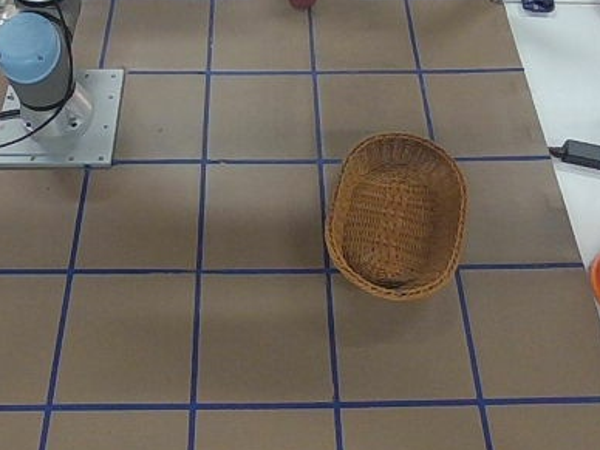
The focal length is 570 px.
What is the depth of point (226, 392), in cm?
95.6
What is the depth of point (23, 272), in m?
1.062
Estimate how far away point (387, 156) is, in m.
1.153
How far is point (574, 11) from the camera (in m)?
1.502
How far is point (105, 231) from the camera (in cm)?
111.0
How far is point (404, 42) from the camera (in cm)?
134.4
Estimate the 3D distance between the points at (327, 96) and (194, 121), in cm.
29.8
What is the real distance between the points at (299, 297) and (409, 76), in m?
0.585
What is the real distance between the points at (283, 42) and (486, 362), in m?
0.812
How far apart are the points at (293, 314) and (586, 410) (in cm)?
50.4
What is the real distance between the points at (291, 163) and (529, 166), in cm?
48.9
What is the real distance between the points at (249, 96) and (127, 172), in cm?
31.6
